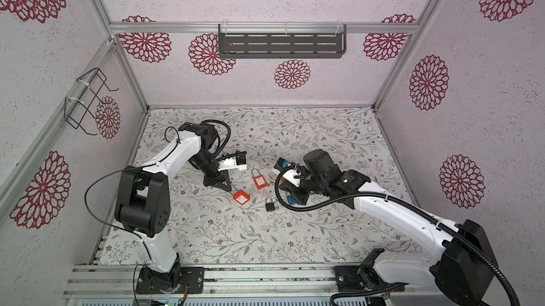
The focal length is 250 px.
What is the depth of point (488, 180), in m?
0.706
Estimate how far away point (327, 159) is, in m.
0.627
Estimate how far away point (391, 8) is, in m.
0.906
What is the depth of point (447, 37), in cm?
84.9
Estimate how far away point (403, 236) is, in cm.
85.0
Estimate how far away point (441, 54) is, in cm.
87.4
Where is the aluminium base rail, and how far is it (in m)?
(313, 280), 0.770 m
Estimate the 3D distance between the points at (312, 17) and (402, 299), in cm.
98.4
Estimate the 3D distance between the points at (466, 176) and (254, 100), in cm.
87.4
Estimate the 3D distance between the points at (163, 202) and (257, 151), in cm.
60.6
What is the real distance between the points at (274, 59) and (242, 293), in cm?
88.1
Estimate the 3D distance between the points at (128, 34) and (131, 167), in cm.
70.4
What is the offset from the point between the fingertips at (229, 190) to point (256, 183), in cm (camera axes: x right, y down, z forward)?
9.0, 0.5, 13.6
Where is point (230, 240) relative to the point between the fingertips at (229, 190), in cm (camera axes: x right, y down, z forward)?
0.0, 17.5, 1.3
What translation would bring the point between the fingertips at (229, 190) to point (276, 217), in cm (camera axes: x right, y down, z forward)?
16.4, 11.6, 6.6
